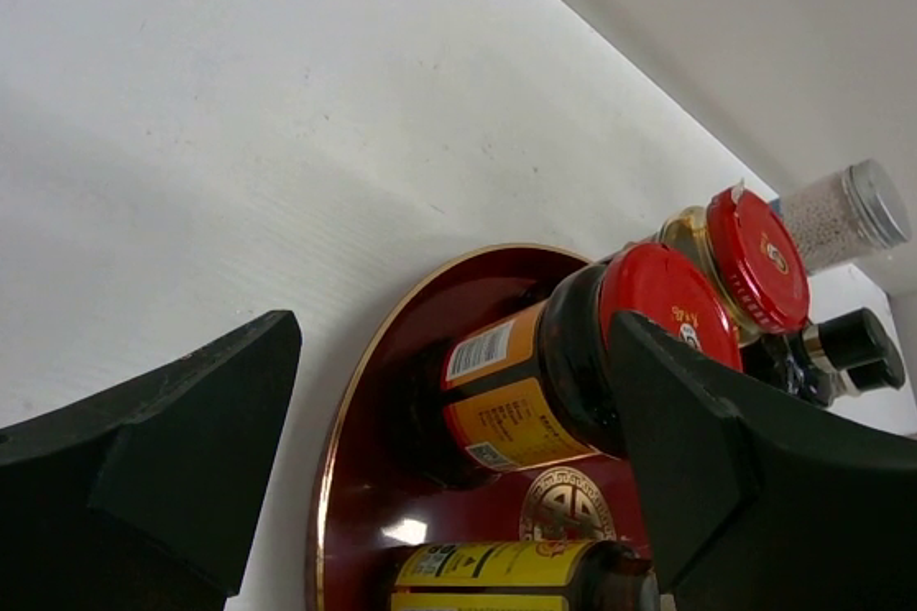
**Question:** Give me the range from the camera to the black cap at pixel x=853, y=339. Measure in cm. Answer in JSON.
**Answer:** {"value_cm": 29.7}

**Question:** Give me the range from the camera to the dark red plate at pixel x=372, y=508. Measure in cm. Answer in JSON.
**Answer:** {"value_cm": 25.4}

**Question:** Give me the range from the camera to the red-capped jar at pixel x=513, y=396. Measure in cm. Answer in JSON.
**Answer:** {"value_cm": 21.7}

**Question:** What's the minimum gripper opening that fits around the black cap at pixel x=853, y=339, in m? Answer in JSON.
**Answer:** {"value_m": 0.029}

